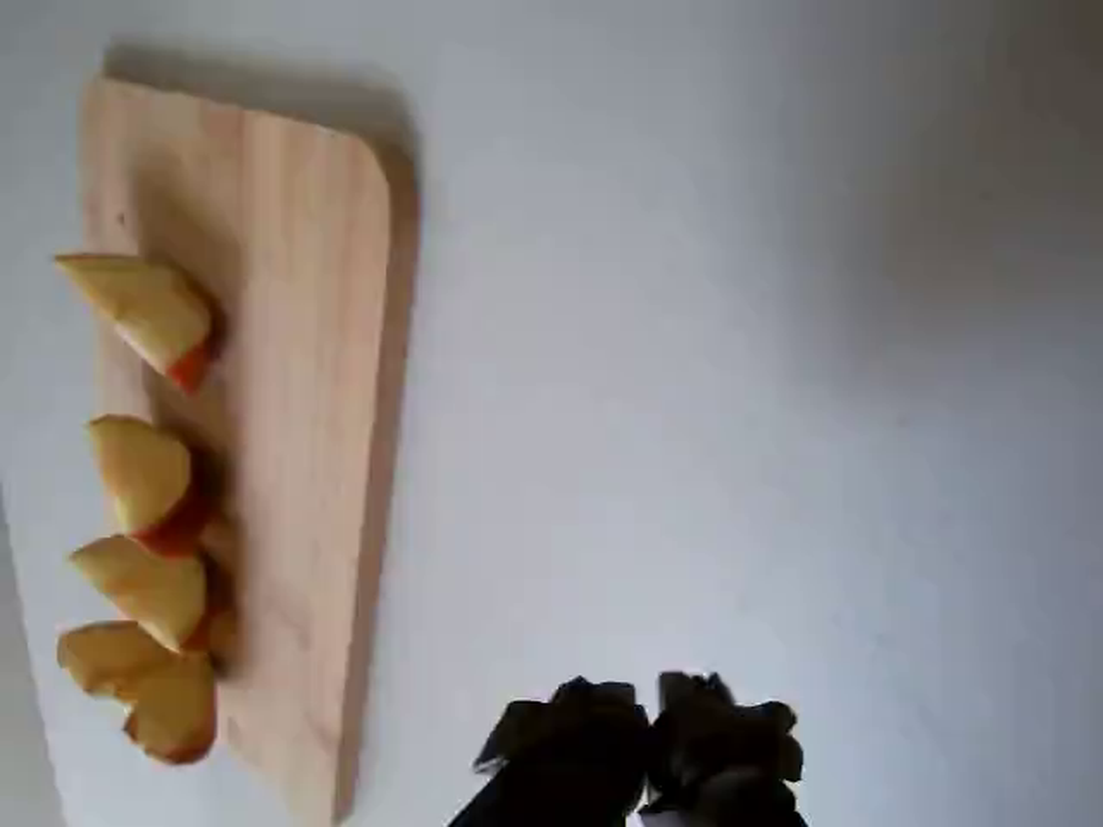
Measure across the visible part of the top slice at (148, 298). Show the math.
True size: about 2.8 cm
Opposite edges: (116, 331), (180, 267)
Size in pixels = sqrt((180 - 116)^2 + (331 - 267)^2) = 91 px
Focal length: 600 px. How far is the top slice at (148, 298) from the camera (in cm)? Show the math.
Distance from the camera = focal length * true size / size in pixels = 600 * 2.8 / 91 = 18.5 cm
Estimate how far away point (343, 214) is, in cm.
14.9
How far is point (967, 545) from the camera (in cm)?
10.2
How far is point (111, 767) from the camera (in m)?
0.390
